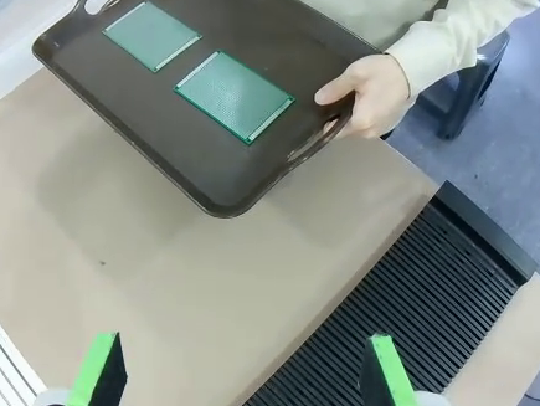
> What distance separates the black rack at [335, 368] from the camera?
Around 53 cm.
> closer to camera: the surface at [178, 193] or the surface at [171, 163]?
The surface at [171, 163].
> please estimate depth for the surface at [309, 350]
Around 53 cm.
> What distance is the surface at [232, 351] from the camera at?
Around 55 cm.
> Camera distance of the surface at [529, 257]?
Around 55 cm.
> The black rack at [335, 368] is how far from the surface at [179, 298]?
Around 22 cm.
> Could you estimate how far the surface at [179, 298] is from the camera?
Around 58 cm.
> Tell me if the surface at [289, 99] is beyond 100 cm from the camera. (Y/N)
N.
